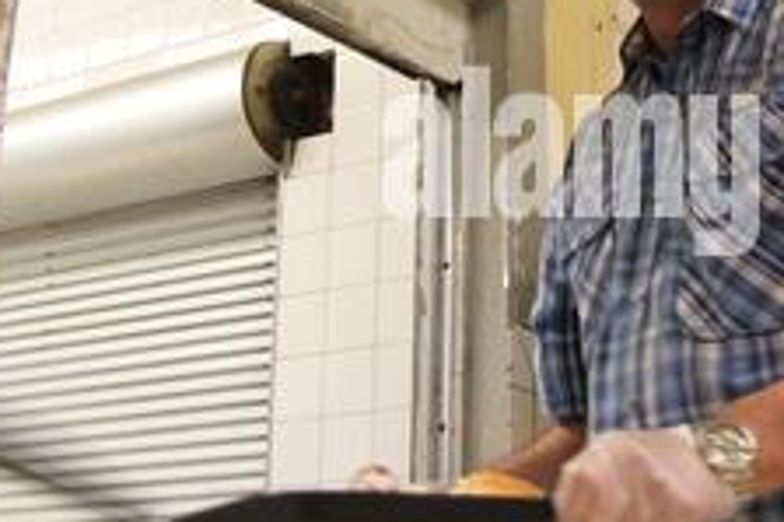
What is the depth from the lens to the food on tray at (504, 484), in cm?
112.6
